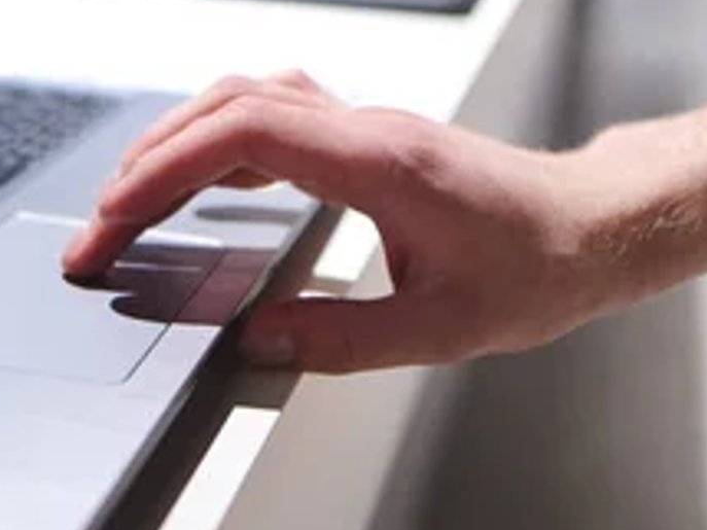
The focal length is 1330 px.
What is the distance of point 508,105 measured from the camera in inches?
36.0

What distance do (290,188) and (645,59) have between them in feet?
7.97

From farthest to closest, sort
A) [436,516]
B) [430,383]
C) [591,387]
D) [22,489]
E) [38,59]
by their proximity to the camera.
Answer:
[591,387]
[436,516]
[430,383]
[38,59]
[22,489]

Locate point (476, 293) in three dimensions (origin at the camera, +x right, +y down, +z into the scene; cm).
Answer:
(4, 1, 48)

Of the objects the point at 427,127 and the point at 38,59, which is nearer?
the point at 427,127

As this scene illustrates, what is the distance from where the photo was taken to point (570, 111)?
7.39 feet

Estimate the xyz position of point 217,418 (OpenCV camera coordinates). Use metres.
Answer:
(-0.04, 0.05, 0.40)

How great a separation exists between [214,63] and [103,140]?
0.61ft

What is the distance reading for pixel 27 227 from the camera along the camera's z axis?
1.57 ft

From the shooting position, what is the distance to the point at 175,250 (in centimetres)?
47

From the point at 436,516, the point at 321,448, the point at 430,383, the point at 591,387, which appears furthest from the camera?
the point at 591,387

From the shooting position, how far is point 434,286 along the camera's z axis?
0.48 metres

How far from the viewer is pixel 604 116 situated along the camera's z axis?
2379 millimetres

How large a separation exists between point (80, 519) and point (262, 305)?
5.8 inches

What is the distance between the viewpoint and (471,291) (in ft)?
1.58

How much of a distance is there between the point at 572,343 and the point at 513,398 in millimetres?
186

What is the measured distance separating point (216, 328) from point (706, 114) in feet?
0.93

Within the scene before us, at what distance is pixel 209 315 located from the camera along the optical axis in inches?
16.6

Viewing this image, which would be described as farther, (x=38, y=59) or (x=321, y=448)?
(x=38, y=59)

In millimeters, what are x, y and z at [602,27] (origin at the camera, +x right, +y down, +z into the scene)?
(535, -518, 2964)

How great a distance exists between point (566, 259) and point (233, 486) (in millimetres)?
190

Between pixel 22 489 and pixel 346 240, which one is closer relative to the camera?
pixel 22 489

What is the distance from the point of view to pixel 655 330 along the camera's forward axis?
181 centimetres
